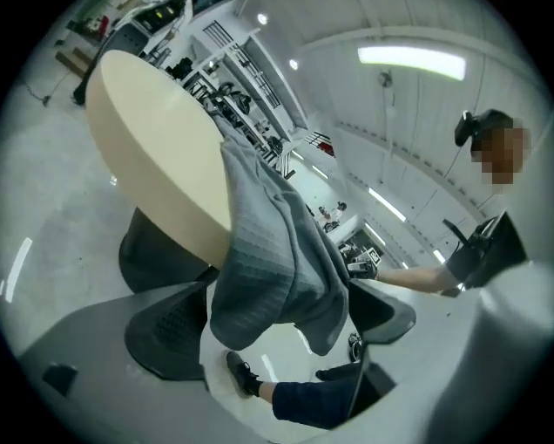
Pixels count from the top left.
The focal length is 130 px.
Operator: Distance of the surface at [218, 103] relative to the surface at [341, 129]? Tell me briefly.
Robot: Best guess: 2.51 metres.
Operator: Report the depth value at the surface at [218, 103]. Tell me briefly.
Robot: Its depth is about 1.36 metres.
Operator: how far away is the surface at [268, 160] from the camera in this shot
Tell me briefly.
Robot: The depth is 2.20 metres.
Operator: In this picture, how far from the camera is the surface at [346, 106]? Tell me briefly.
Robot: It's about 1.86 metres away.
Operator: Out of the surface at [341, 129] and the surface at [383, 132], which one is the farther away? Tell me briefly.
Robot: The surface at [341, 129].
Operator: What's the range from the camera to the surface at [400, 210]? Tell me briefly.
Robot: About 2.45 metres from the camera.
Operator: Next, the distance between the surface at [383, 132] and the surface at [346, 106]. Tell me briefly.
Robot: Around 0.89 metres, point to point.
